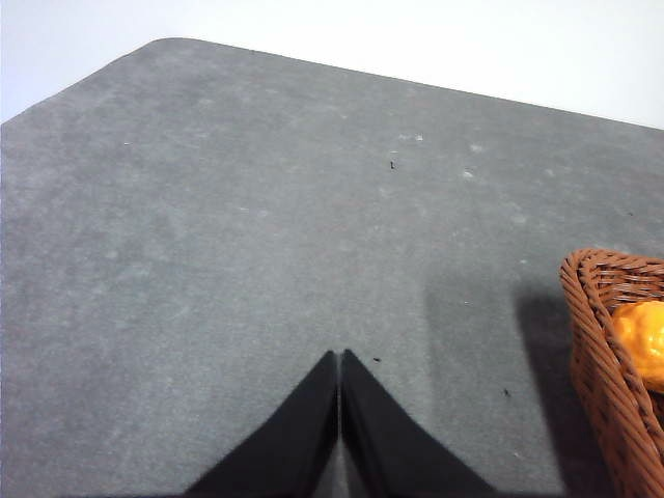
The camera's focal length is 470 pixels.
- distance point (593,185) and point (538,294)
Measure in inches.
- About 9.3 in
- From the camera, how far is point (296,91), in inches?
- About 23.6 in
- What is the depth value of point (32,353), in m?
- About 0.239 m
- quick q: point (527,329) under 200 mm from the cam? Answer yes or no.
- No
